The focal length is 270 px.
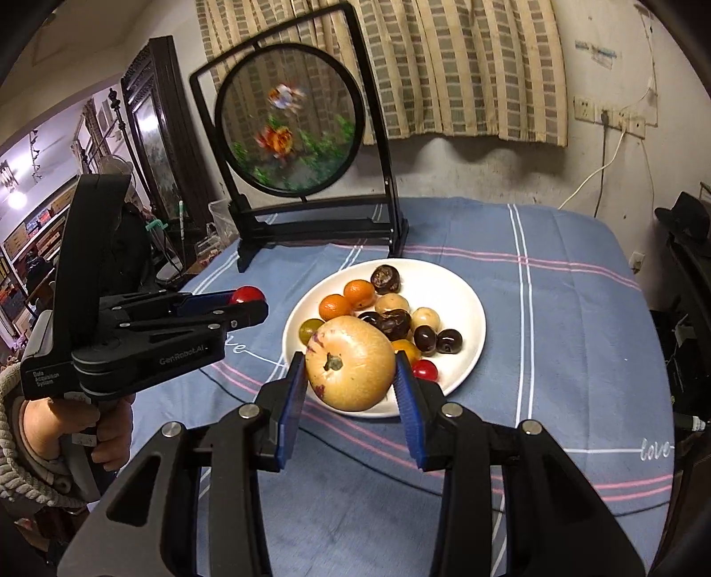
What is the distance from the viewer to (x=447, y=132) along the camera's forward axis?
0.782m

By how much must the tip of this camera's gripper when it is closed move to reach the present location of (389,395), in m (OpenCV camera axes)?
(0.040, 0.078, 0.151)

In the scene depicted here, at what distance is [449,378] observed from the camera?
26.8 centimetres

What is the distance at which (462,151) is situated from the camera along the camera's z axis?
87.8 centimetres

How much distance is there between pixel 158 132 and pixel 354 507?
1853 millimetres

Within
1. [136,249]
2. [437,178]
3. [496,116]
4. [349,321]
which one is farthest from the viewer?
[136,249]

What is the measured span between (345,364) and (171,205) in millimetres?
1912

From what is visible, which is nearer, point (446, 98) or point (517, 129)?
point (517, 129)

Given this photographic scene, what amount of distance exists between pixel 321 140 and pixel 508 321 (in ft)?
1.311

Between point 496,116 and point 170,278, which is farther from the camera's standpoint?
point 170,278

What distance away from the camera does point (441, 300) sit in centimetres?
36.1

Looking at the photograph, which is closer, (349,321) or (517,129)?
(349,321)

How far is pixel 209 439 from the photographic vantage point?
6.4cm

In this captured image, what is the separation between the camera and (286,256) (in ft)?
1.847

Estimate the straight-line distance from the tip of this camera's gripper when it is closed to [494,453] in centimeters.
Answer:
8.0

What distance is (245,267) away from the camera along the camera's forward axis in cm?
57.9

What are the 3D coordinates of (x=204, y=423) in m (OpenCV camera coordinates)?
(-0.199, 0.180, 0.298)

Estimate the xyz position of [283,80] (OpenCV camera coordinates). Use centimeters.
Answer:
(-11.3, -34.5, 34.1)

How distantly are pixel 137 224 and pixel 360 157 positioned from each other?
154.0 centimetres

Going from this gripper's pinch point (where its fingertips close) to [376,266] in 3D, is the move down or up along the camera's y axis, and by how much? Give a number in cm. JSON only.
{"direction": "up", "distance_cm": 7.4}

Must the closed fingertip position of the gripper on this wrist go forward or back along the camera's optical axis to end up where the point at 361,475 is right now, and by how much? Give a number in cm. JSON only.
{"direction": "forward", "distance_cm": 9.7}

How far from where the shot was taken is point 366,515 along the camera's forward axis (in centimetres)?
19.2

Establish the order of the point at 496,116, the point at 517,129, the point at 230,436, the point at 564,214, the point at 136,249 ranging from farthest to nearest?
the point at 136,249 → the point at 496,116 → the point at 517,129 → the point at 564,214 → the point at 230,436

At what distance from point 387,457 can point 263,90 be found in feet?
1.835

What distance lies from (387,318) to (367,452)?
150 mm

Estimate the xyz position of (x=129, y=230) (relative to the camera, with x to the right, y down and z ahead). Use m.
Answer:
(-1.477, -0.395, 1.338)

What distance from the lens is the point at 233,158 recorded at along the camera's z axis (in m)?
0.473
